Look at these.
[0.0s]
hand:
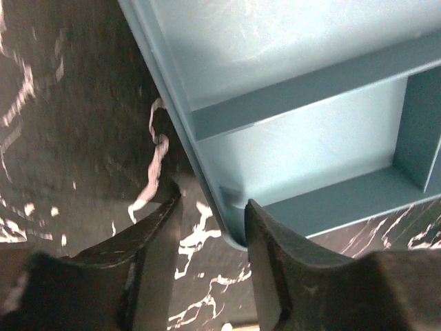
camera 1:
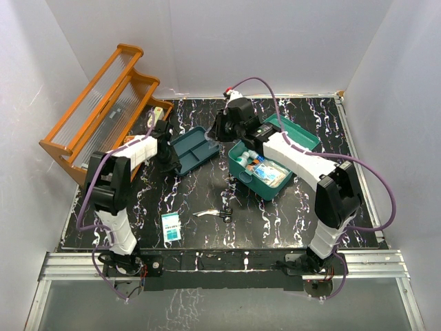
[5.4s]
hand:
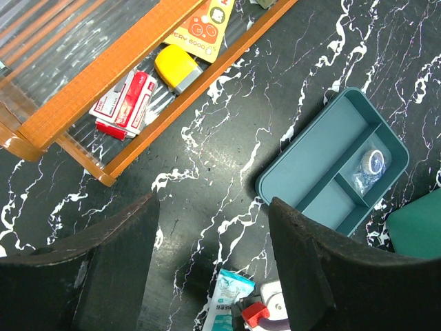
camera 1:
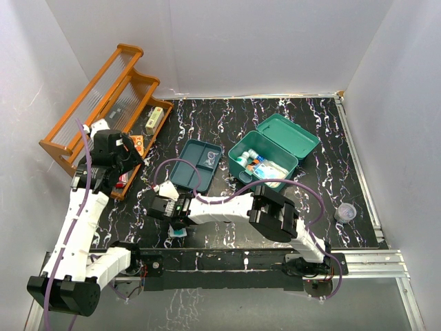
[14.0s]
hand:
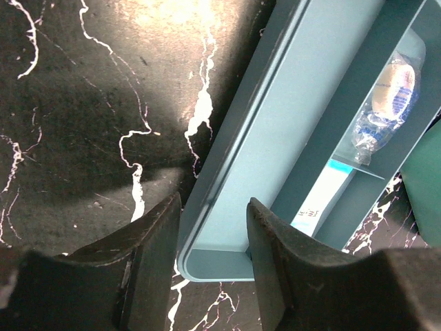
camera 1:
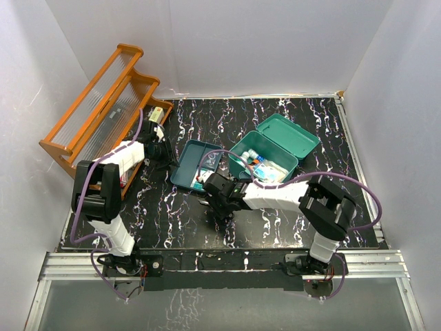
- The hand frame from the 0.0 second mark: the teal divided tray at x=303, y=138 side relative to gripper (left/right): right
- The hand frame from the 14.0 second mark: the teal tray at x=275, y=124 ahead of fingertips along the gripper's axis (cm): 6
